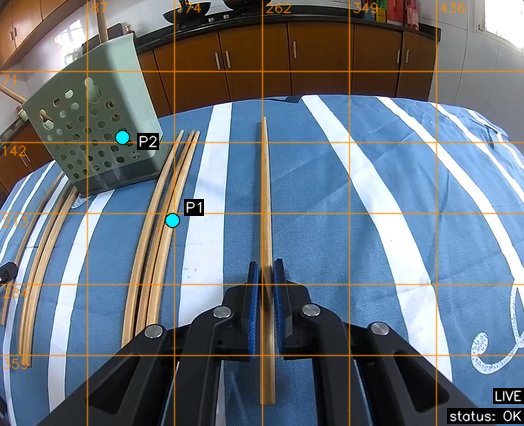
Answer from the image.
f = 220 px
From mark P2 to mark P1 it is 10 centimetres.
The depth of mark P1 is 16 centimetres.
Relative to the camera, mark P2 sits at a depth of 17 centimetres.
